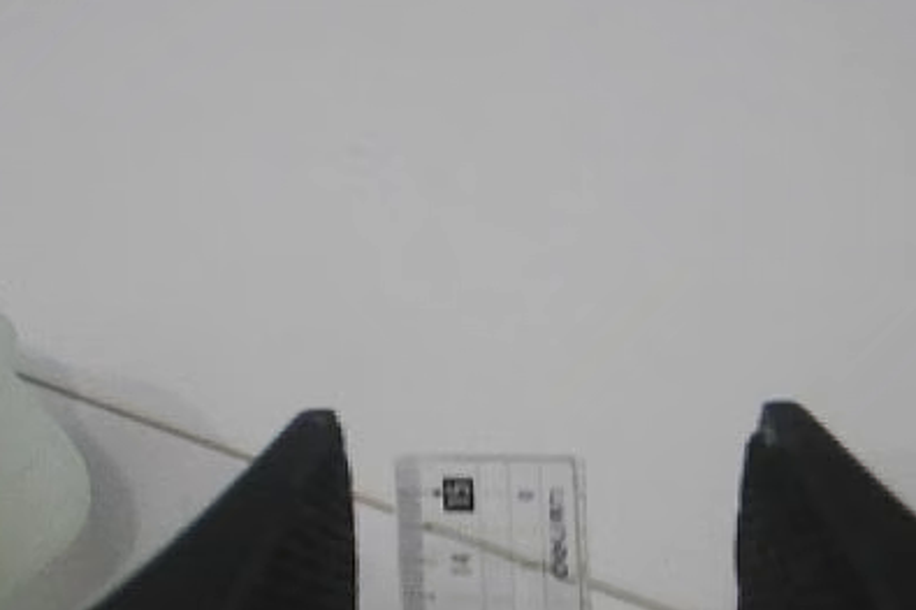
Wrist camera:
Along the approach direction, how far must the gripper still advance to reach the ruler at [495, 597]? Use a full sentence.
In the gripper's forward direction, the gap from the tips to the ruler at [495, 597] measures 2.8 centimetres.
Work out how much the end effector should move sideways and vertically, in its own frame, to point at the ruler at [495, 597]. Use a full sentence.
The gripper should go 0.7 centimetres to the left and 4.9 centimetres down.
